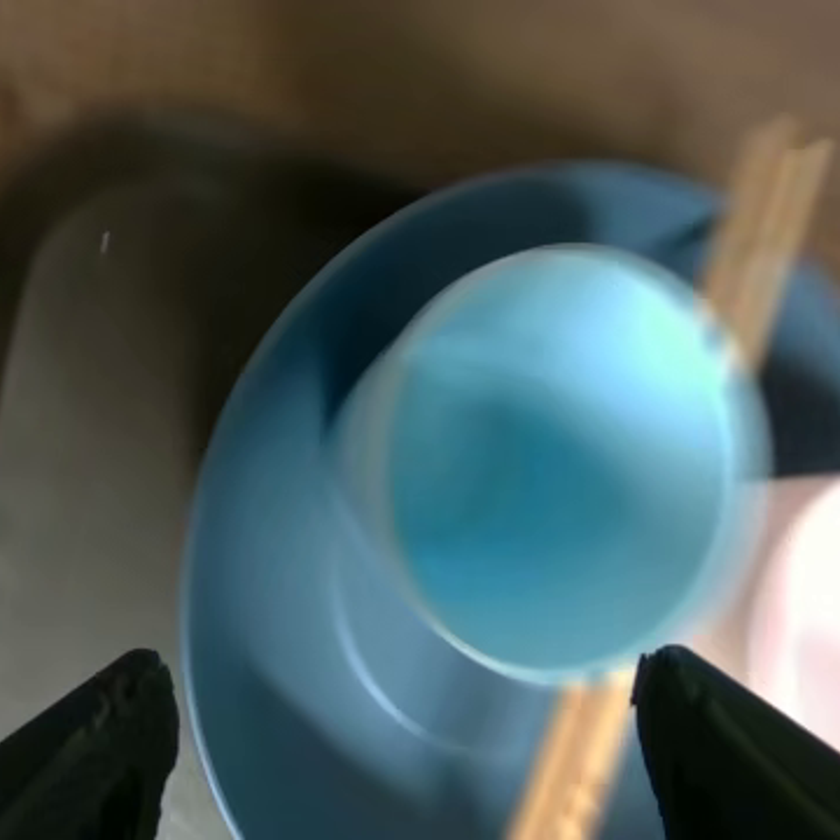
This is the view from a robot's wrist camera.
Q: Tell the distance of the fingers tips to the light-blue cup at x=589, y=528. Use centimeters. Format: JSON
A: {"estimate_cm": 8.9}
